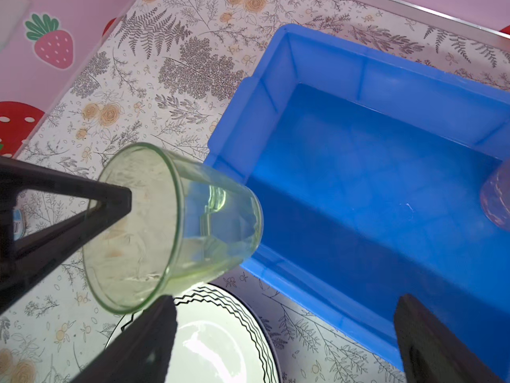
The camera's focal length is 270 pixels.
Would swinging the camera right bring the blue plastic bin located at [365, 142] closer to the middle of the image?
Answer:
yes
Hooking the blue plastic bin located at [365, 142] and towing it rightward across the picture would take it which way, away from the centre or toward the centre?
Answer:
away from the centre
